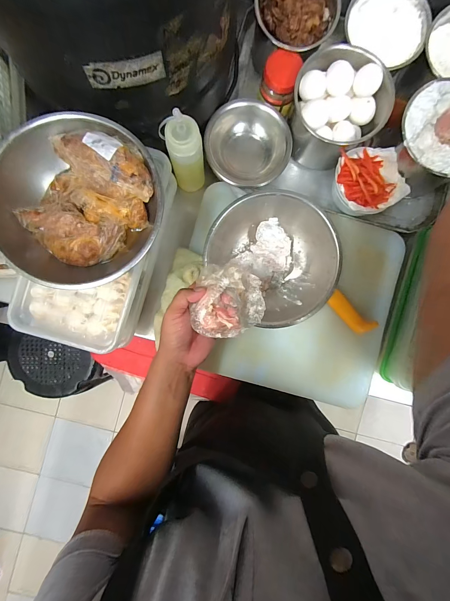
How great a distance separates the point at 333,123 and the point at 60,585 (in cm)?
69.0

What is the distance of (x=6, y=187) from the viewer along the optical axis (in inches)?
13.62

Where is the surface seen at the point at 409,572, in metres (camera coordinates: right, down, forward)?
(0.095, 0.140, 0.139)

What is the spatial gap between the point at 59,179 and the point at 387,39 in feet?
1.84

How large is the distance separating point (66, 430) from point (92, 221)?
4.563 feet

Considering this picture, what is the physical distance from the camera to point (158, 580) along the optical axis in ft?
0.70

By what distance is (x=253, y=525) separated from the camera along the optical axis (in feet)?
0.74

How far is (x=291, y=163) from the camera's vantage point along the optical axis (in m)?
0.53

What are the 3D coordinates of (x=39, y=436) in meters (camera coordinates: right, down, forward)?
(-1.044, 0.764, 1.525)

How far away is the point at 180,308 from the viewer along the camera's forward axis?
0.34 m

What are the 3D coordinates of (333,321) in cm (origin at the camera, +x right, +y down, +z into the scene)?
(20.0, 3.8, 49.7)

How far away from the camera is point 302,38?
460 millimetres

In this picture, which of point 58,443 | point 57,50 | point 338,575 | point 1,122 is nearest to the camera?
point 338,575

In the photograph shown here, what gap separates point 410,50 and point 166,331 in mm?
589

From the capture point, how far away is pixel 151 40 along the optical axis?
0.952 ft

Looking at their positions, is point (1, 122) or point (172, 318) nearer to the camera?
point (172, 318)

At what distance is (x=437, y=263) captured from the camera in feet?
0.95

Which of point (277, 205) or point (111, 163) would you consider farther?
point (277, 205)

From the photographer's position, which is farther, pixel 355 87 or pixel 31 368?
pixel 31 368

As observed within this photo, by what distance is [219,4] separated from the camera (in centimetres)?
31.4

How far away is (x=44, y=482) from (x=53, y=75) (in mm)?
1663

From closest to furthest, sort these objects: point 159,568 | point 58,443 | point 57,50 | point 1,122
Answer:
point 159,568 → point 57,50 → point 1,122 → point 58,443

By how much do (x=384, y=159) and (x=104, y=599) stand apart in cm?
65.5
